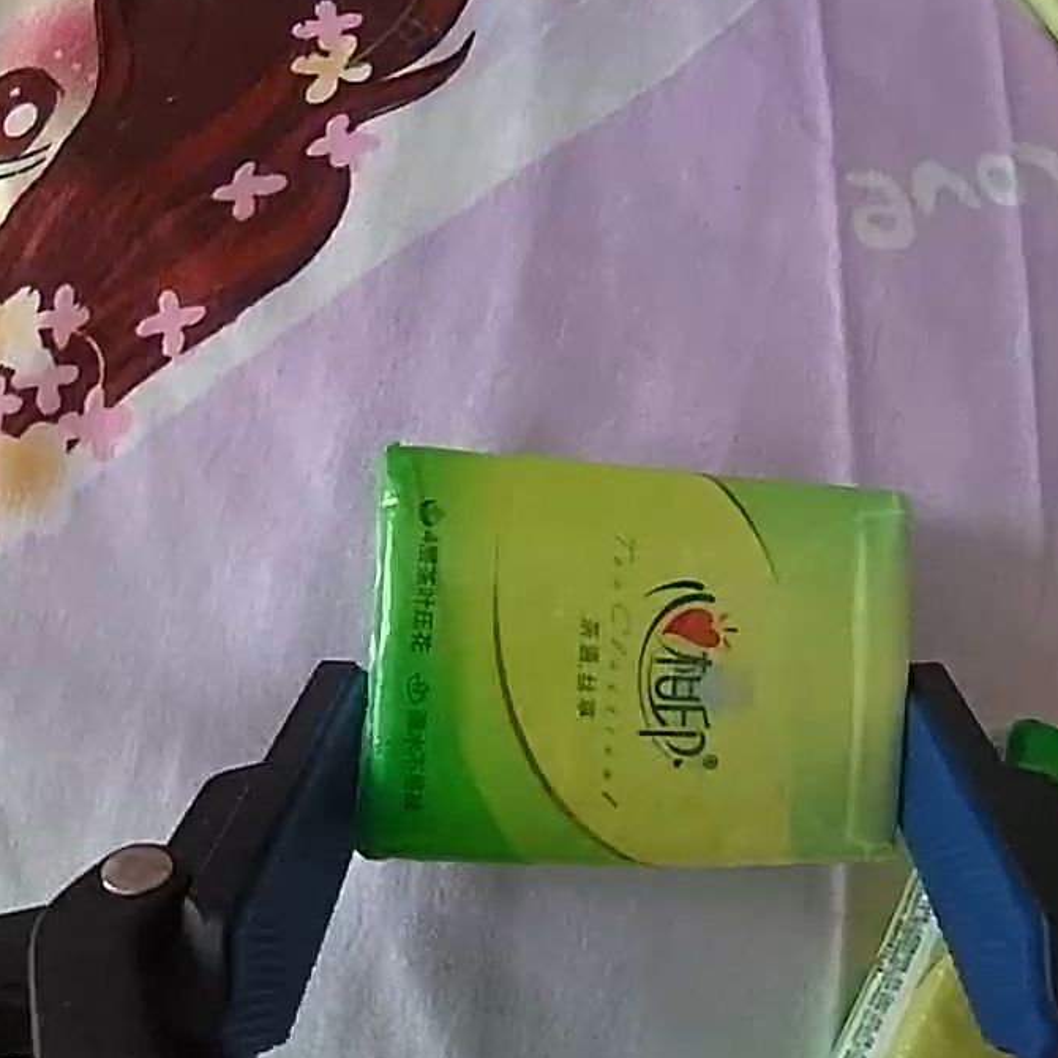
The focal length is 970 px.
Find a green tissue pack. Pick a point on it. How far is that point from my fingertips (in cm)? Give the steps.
Where the fingertips would meet: at (620, 686), depth: about 13.1 cm
Green tissue pack: at (627, 657), depth: about 10.5 cm
Ahead = object depth - fingertip depth = 10.5 - 13.1 = -2.6 cm
Right of the fingertips: about 0.1 cm
Down from the fingertips: about -1.0 cm
Distance = sqrt(ahead^2 + right^2 + down^2) = sqrt((-2.6)^2 + 0.1^2 + (-1.0)^2) = 2.8 cm
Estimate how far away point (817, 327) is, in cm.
14.6
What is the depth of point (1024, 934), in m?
0.070
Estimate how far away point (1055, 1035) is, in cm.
6.1
